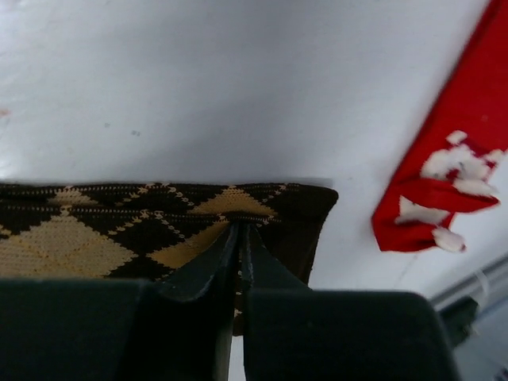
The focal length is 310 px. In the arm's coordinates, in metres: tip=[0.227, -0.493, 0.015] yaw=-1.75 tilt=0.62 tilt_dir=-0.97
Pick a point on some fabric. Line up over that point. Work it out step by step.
Fabric: pixel (438, 182)
Going straight down, the gripper lands at: (236, 225)
Offset right in the image ≈ 0.122 m
Offset up in the image ≈ 0.007 m
Image right, in the arm's axes = (cos(yaw), sin(yaw)) = (cos(-1.75), sin(-1.75)) = (-0.178, -0.984)
Image up, in the arm's axes = (-sin(yaw), cos(yaw)) = (0.984, -0.178)
Move = offset right × image right + offset up × image up = 0.122 × (-0.178, -0.984) + 0.007 × (0.984, -0.178) = (-0.015, -0.121) m
Goal = tip + move = (0.227, -0.493) + (-0.015, -0.121) = (0.212, -0.614) m
Distance to move = √((-0.015)² + (-0.121)²) = 0.122 m
Already lined up (within 0.02 m)? 0.122 ≥ 0.02, so no
